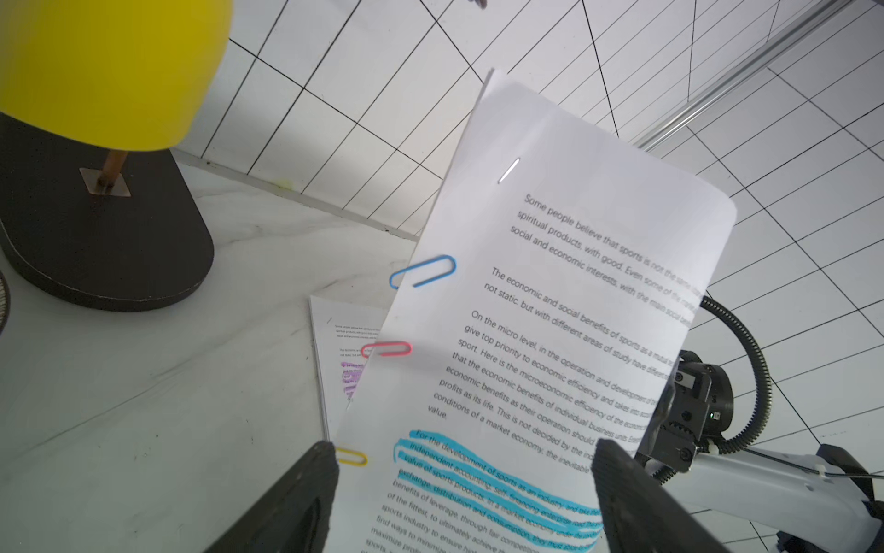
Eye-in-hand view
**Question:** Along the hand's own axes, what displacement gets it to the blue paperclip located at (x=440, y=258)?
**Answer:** Left: 0.8 cm, then up: 2.7 cm, then forward: 7.8 cm.

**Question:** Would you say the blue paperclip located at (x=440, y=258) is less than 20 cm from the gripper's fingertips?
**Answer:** Yes.

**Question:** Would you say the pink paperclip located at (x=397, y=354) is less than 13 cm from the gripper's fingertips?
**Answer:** Yes.

